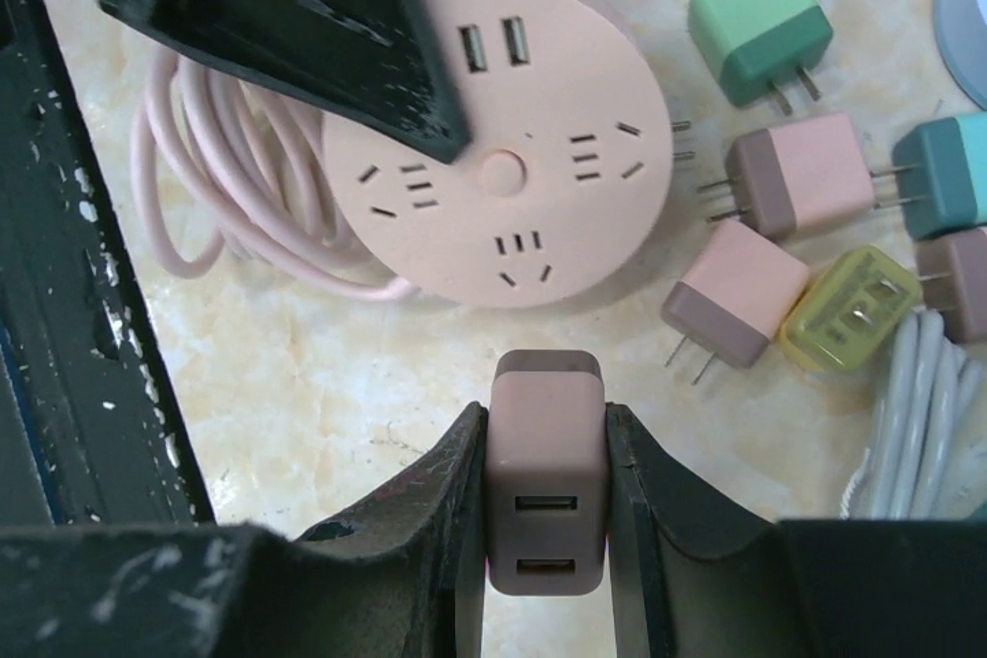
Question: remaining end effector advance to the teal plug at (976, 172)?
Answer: About 0.102 metres

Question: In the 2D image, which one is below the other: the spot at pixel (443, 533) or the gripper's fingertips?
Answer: The spot at pixel (443, 533)

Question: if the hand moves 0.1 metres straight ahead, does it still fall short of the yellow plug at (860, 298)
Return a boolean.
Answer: False

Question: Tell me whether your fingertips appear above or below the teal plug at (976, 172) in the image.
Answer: Below

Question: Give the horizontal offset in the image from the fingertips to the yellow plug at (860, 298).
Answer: 0.101 metres right

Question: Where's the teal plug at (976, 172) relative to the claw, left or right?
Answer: Right

